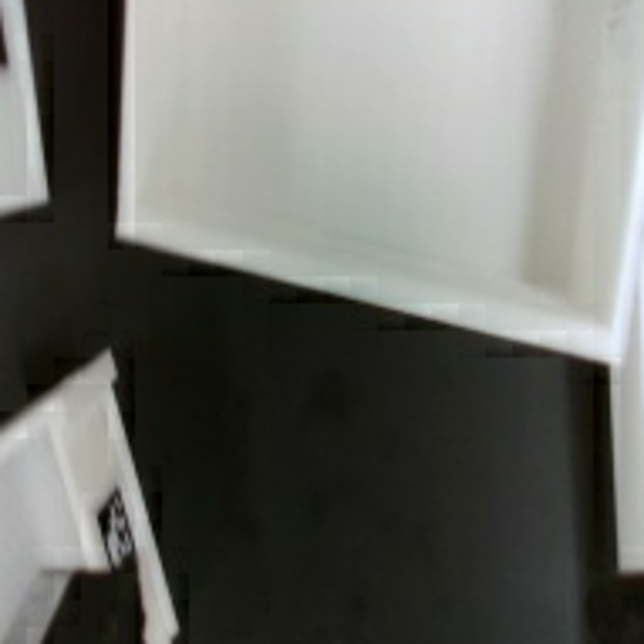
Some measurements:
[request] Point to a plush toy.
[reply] I don't see any plush toy in this image.
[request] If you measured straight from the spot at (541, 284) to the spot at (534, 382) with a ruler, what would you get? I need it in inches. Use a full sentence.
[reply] The straight-line distance between the spot at (541, 284) and the spot at (534, 382) is 4.3 inches.
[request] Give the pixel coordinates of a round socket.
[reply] I don't see a round socket.
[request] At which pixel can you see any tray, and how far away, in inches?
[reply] (42, 534), 10.4 inches
